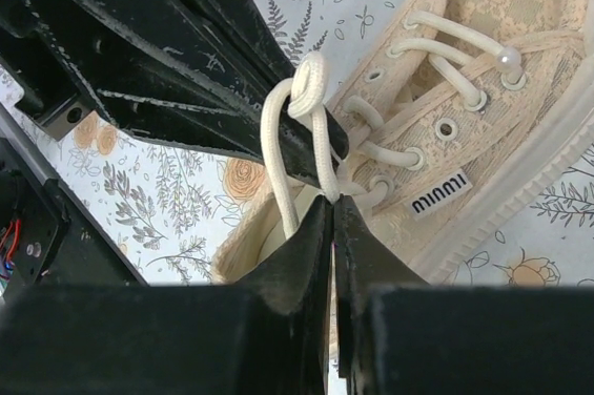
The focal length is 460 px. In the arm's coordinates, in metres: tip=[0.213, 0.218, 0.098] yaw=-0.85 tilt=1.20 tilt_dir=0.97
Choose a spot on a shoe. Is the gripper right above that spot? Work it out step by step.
Shoe: pixel (482, 96)
Spot straight below the gripper: (379, 213)
Error right in the image ≈ 0.041 m
Error up in the image ≈ 0.041 m
Image right, in the arm's axes = (cos(yaw), sin(yaw)) = (cos(-0.85), sin(-0.85)) = (0.660, -0.751)
Image up, in the arm's axes = (-sin(yaw), cos(yaw)) = (0.751, 0.660)
Move = error right × image right + error up × image up = 0.041 × (0.660, -0.751) + 0.041 × (0.751, 0.660) = (0.058, -0.004) m
Target = tip + move = (0.213, 0.218) + (0.058, -0.004) = (0.271, 0.214) m
Distance to move = √(0.058² + (-0.004)²) = 0.058 m
Lined up (within 0.02 m)? 0.058 ≥ 0.02, so no
